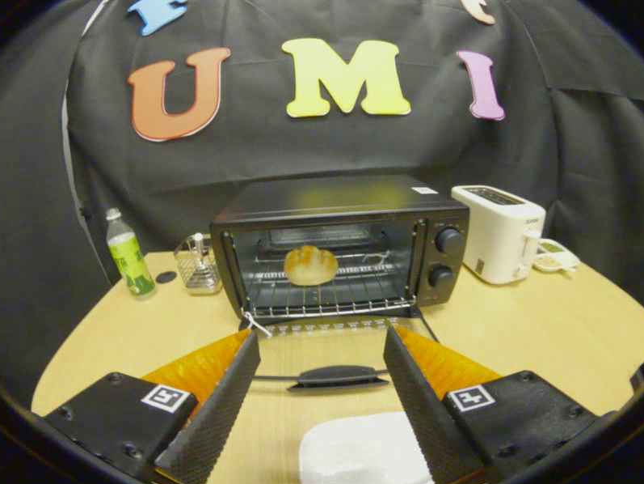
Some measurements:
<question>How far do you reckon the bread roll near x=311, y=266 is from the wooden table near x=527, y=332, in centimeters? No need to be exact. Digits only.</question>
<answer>35</answer>
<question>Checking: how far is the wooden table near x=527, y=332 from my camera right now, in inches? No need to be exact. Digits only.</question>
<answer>11</answer>
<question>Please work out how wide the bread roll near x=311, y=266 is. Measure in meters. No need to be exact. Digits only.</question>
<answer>0.07</answer>
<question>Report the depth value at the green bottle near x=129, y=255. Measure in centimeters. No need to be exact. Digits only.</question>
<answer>36</answer>
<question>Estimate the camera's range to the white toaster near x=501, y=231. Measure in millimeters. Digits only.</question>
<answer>357</answer>
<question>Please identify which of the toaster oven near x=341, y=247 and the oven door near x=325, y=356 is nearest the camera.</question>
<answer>oven door</answer>
